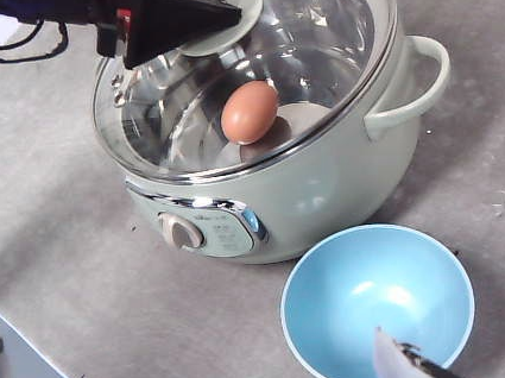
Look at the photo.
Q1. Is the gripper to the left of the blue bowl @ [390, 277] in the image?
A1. yes

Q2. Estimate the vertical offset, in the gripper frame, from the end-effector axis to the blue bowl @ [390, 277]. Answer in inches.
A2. Go 3.4 inches down.

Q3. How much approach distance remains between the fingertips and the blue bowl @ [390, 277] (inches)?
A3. Something like 9.5 inches.

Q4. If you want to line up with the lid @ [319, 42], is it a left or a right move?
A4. Right, that's it.

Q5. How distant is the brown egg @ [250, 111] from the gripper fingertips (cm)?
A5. 33.9 centimetres in a straight line.

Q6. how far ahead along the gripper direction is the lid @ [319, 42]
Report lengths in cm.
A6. That'd be 37.6 centimetres.

